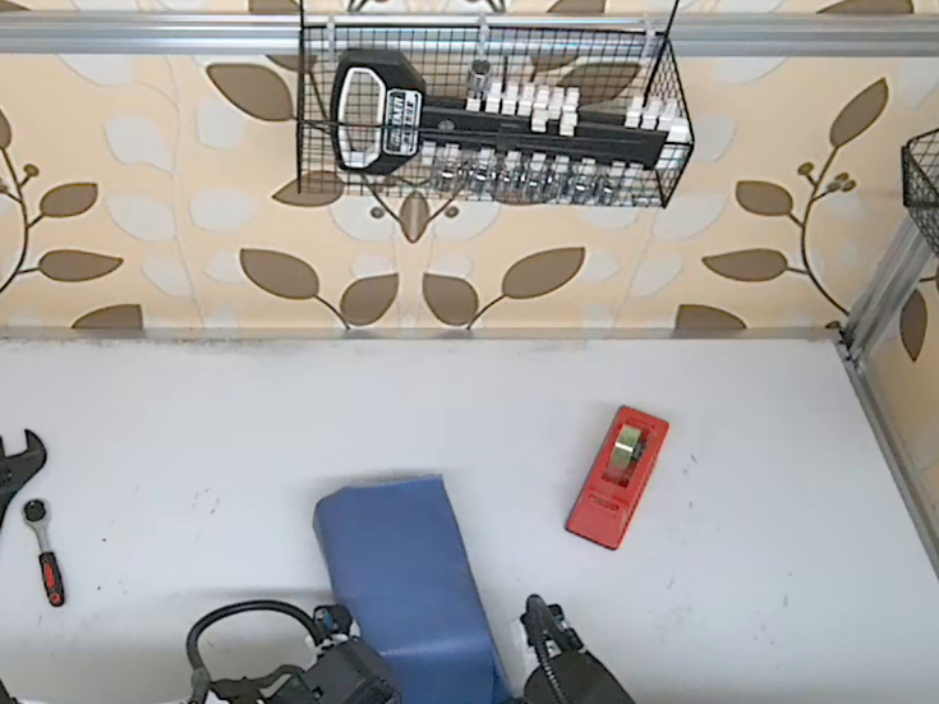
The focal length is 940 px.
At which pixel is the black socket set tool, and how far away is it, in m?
(498, 141), 0.868 m
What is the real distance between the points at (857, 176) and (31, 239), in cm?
97.8
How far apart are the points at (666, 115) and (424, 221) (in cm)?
35.6
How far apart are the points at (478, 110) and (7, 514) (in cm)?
66.4
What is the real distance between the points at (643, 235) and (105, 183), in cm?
64.2
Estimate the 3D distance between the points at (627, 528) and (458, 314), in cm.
37.8
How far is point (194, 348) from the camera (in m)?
1.219
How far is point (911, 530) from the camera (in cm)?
103.6
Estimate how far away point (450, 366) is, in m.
1.242
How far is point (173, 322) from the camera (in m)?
1.246
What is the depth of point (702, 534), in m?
1.037
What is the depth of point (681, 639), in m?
0.959
